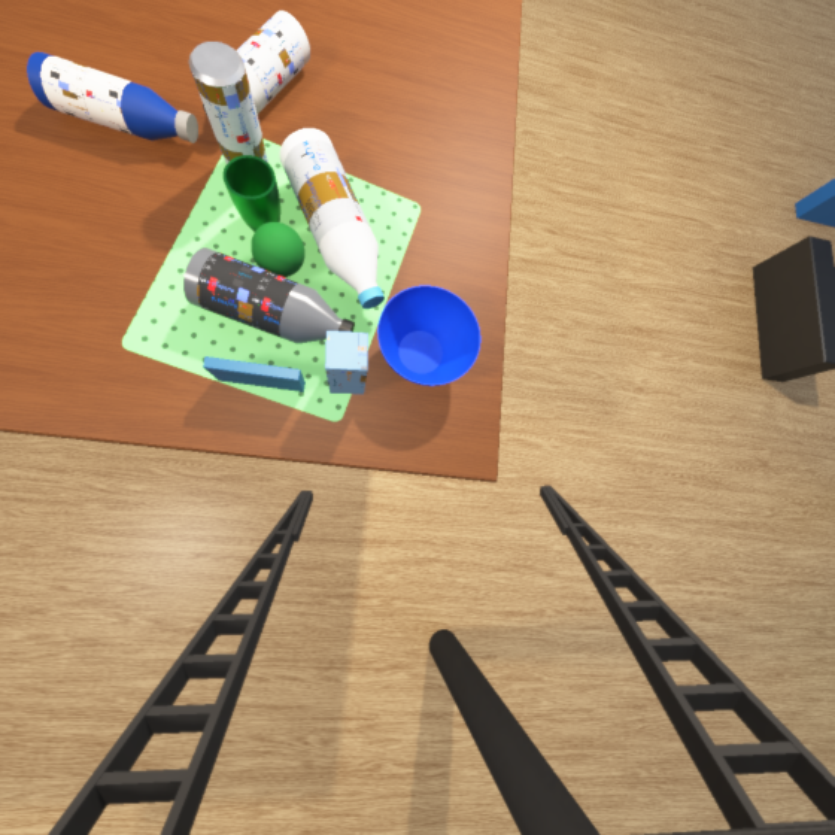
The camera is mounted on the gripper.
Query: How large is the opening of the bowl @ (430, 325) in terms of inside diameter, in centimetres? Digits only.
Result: 12.0
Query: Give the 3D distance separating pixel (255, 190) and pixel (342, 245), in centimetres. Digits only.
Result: 14.6
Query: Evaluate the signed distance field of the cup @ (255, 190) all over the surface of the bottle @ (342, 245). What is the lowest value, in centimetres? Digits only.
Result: 2.0
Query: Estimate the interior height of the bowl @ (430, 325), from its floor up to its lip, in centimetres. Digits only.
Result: 6.1
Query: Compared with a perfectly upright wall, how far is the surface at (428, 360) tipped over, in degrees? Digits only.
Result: 89
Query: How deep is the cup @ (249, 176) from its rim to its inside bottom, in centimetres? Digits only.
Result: 7.1
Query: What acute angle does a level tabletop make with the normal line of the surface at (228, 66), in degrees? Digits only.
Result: 89
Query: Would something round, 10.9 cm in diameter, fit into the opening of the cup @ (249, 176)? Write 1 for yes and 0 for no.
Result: 0
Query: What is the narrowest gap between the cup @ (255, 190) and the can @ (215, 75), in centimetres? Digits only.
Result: 2.7
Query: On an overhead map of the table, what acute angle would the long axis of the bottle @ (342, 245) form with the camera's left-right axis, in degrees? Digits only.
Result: 66
